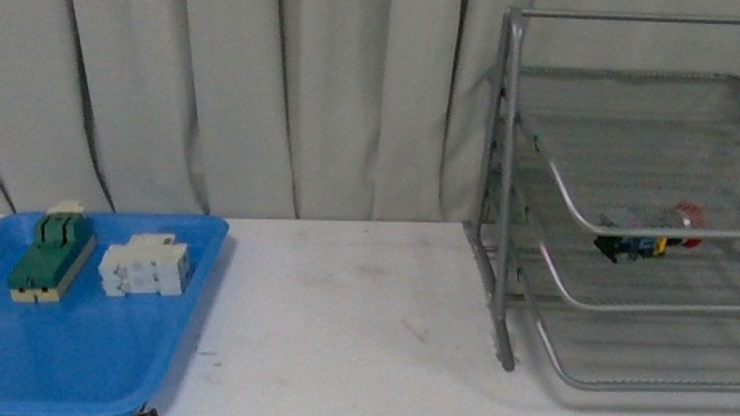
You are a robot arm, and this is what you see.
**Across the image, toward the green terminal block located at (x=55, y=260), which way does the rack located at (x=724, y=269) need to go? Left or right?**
Left

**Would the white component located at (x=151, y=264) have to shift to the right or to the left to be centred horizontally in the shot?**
Right

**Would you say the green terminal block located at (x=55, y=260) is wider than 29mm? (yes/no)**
Yes

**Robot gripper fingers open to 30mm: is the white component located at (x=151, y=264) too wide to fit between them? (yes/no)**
Yes

